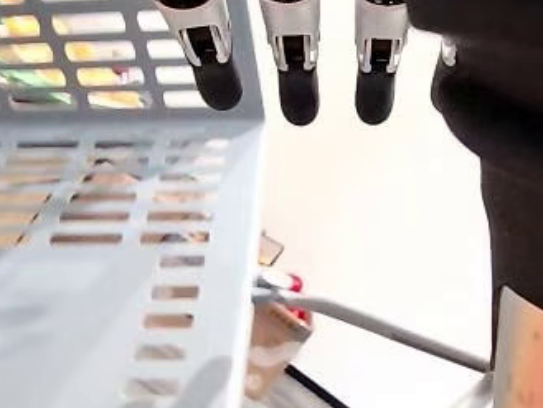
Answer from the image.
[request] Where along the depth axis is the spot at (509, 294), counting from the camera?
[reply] 3 inches.
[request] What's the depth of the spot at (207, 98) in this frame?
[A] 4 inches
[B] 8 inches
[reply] [B]
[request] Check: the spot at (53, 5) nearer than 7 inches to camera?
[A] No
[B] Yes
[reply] [A]
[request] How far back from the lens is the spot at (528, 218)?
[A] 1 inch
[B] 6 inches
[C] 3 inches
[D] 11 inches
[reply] [C]
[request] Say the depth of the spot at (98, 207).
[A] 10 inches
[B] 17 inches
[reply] [A]
